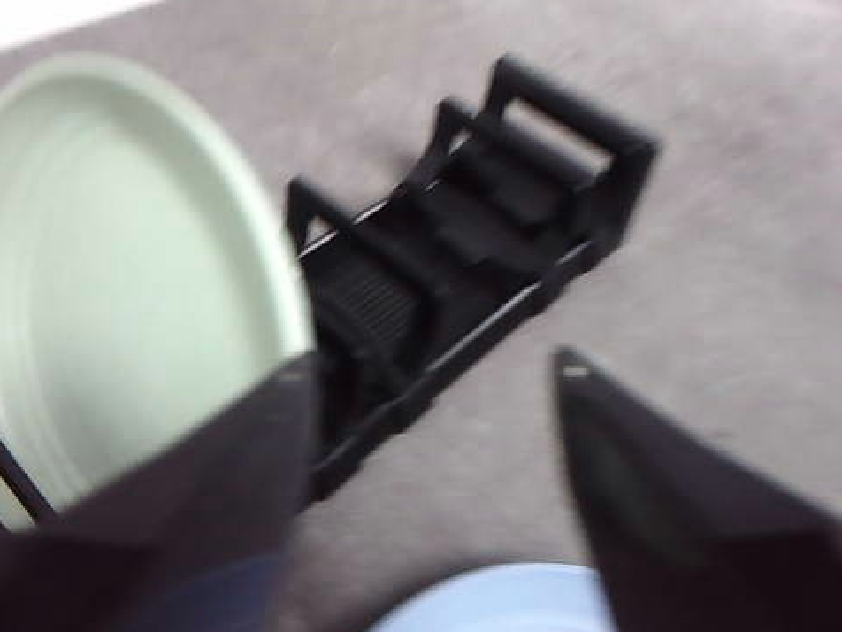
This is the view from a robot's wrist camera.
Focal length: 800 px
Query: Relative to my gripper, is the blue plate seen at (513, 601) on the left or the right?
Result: right
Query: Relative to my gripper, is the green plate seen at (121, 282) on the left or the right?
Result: left
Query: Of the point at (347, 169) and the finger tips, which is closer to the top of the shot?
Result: the point at (347, 169)
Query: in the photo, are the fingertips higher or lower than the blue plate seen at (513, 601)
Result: higher
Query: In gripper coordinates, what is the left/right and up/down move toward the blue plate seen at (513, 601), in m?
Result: right 0.031 and down 0.180
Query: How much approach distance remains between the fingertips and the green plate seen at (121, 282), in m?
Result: 0.158
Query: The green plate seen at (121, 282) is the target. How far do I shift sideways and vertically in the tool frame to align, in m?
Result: left 0.117 and down 0.057
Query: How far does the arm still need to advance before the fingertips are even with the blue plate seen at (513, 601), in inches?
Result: 5.0
